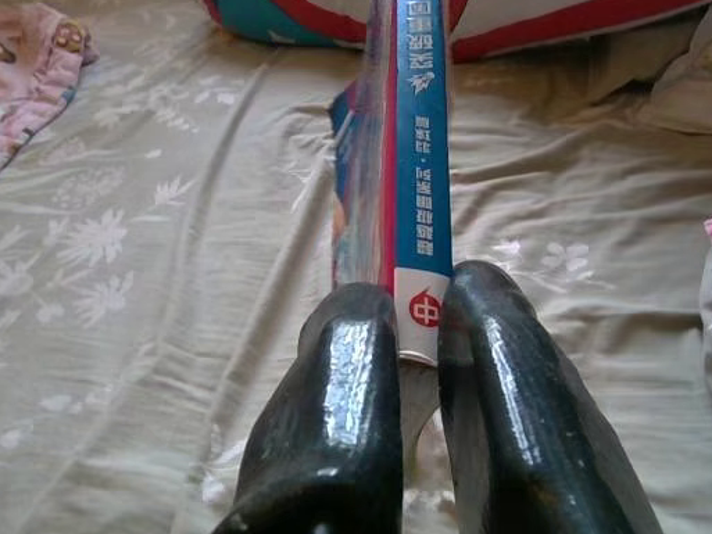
Q: Say the depth of the book seen at (411, 167). In cm, please. Tell me briefly.
A: 11.0 cm or so.
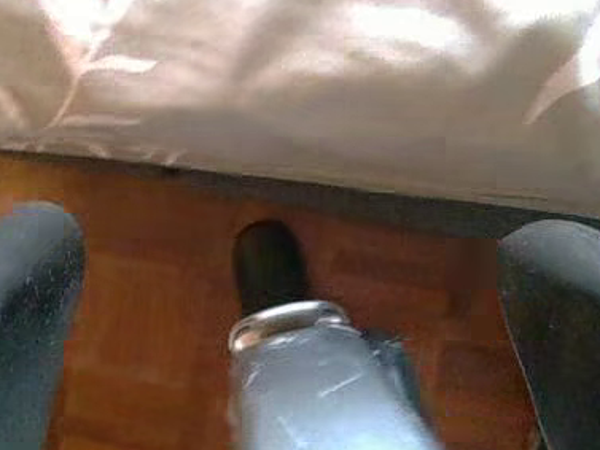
Q: Say the depth of point (382, 128). In cm, please. Tell me briefly.
A: 27.6 cm or so.
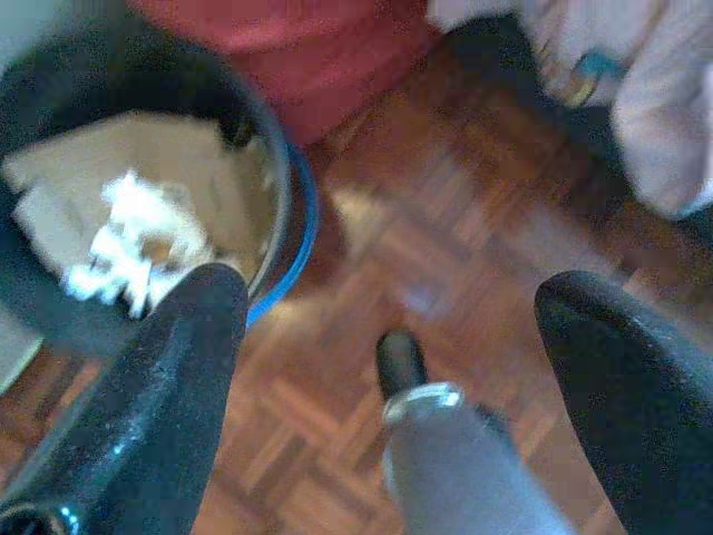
Q: Say the depth of the wooden floor seen at (447, 256). In cm, please. Tell me briefly.
A: 66.7 cm or so.
